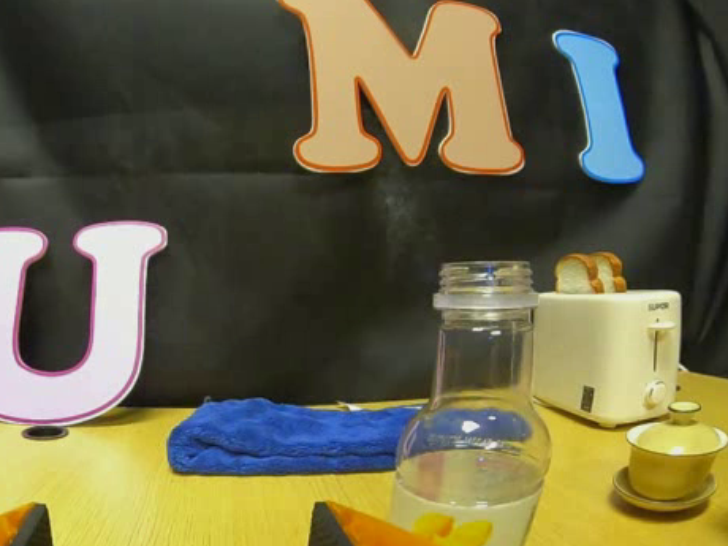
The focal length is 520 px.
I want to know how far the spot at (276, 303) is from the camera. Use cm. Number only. 67.9
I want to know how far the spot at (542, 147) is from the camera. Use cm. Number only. 79.5
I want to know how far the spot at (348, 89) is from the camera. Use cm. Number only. 67.9
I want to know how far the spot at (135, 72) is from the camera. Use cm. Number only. 59.0
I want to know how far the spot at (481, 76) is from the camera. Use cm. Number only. 75.7
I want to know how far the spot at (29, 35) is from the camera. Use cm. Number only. 53.0
